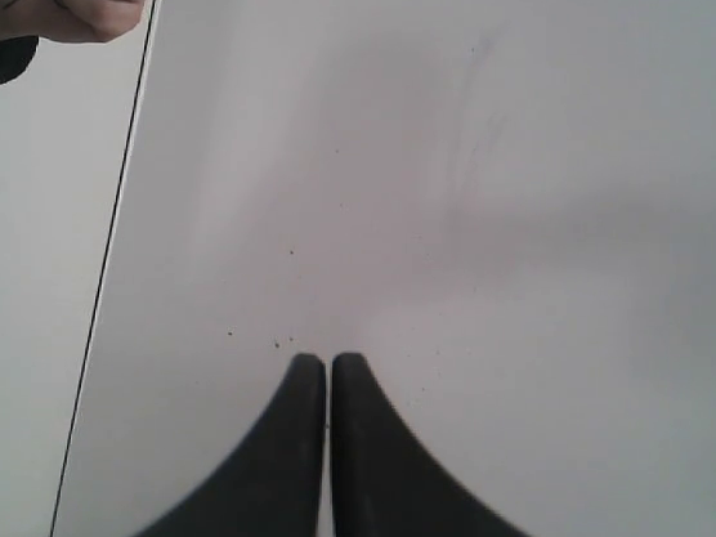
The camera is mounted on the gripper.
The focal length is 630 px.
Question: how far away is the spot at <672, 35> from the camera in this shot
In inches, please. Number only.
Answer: 30.5

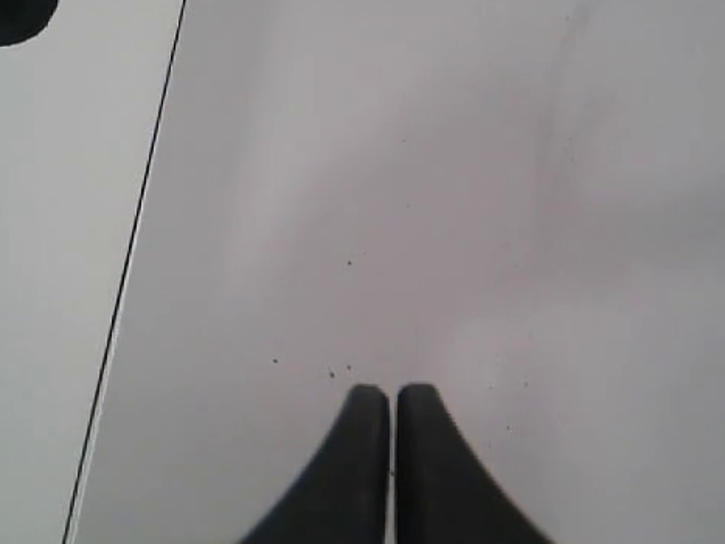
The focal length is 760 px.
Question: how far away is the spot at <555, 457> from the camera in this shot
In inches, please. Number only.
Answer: 31.7

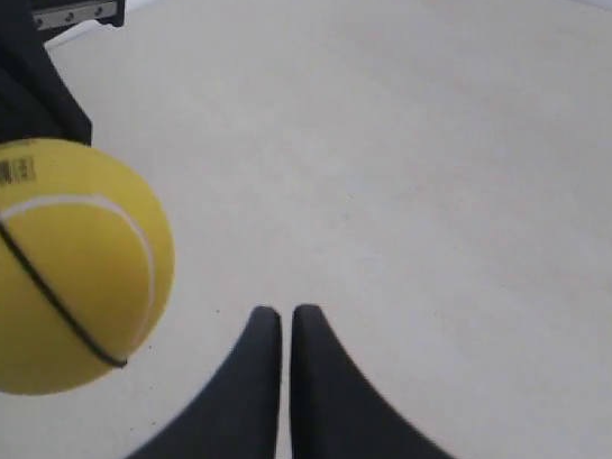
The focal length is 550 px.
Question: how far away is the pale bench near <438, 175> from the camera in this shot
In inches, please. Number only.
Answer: 18.4

